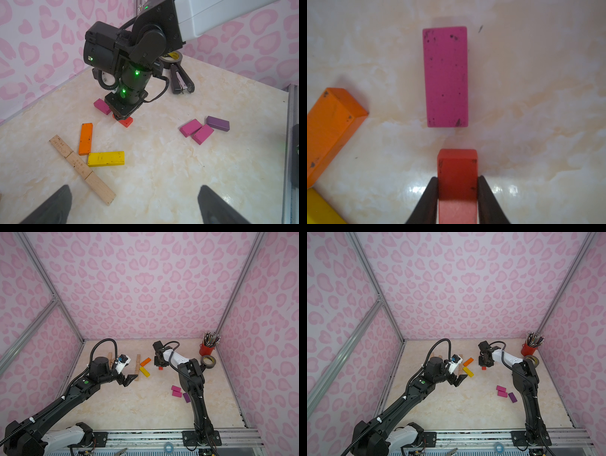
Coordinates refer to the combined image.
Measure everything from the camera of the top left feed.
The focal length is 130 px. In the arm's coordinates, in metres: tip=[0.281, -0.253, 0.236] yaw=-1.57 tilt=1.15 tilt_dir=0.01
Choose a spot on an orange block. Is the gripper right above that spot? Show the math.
Orange block: pixel (85, 138)
Spot straight below the gripper: (135, 217)
Gap right in the image ≈ -0.137 m
Gap up in the image ≈ 0.164 m
Image right, in the arm's axes = (cos(yaw), sin(yaw)) = (cos(-1.57), sin(-1.57)) = (0.001, -1.000)
Image up, in the arm's axes = (-sin(yaw), cos(yaw)) = (1.000, 0.001)
Move = gap right * image right + gap up * image up = -0.137 * (0.001, -1.000) + 0.164 * (1.000, 0.001) = (0.164, 0.137) m
Target = tip + move = (0.281, -0.253) + (0.164, 0.137) = (0.445, -0.116) m
Distance to move = sqrt(0.164^2 + 0.137^2) = 0.214 m
Lined up (within 0.02 m)? 0.214 >= 0.02, so no
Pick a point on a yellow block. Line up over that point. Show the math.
Yellow block: pixel (106, 158)
Spot straight below the gripper: (135, 217)
Gap right in the image ≈ -0.071 m
Gap up in the image ≈ 0.111 m
Image right, in the arm's axes = (cos(yaw), sin(yaw)) = (cos(-1.57), sin(-1.57)) = (0.001, -1.000)
Image up, in the arm's axes = (-sin(yaw), cos(yaw)) = (1.000, 0.001)
Move = gap right * image right + gap up * image up = -0.071 * (0.001, -1.000) + 0.111 * (1.000, 0.001) = (0.111, 0.071) m
Target = tip + move = (0.281, -0.253) + (0.111, 0.071) = (0.392, -0.182) m
Distance to move = sqrt(0.111^2 + 0.071^2) = 0.132 m
Lined up to begin with (within 0.02 m)? 0.132 >= 0.02, so no
